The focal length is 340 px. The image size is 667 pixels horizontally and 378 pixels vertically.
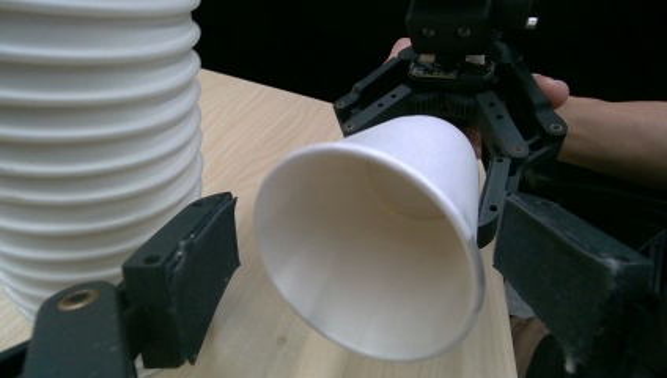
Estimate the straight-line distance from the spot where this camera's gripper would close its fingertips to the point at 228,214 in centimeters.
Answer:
4.5

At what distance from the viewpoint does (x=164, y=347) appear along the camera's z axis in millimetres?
65

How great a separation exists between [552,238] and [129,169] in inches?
5.01

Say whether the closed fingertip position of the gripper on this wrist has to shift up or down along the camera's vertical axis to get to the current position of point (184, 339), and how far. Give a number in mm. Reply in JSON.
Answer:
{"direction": "down", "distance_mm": 22}

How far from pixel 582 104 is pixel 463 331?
28.3cm

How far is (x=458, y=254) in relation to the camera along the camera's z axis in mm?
139

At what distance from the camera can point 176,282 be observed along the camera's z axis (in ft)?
0.205

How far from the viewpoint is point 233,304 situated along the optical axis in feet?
0.755

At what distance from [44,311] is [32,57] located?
0.075m

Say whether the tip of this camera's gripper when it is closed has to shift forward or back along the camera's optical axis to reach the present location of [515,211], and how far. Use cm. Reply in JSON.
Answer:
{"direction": "back", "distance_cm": 3.3}

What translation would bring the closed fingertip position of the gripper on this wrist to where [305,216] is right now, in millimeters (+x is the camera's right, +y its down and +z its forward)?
(-21, 4, 32)

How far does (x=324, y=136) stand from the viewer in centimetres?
44.8

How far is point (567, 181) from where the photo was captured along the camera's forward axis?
33.4 centimetres

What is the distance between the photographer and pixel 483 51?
18.3 centimetres

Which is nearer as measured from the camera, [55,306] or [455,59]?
[55,306]

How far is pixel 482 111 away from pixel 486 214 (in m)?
0.065

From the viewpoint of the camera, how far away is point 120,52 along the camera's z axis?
4.02 inches

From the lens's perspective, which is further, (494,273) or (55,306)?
(494,273)

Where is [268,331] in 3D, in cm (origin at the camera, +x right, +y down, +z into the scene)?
(-4.2, 9.1, 21.8)

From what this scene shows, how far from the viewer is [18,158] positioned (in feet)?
0.345

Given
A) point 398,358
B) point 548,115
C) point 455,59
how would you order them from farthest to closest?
1. point 455,59
2. point 548,115
3. point 398,358

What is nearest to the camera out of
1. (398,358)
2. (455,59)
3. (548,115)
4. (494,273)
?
(398,358)

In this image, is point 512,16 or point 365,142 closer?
point 365,142

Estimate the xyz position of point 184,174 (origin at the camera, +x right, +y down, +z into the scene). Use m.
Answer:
(-0.064, -0.007, 0.146)

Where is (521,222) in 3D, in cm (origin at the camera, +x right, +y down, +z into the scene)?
(4.4, 0.8, 7.9)
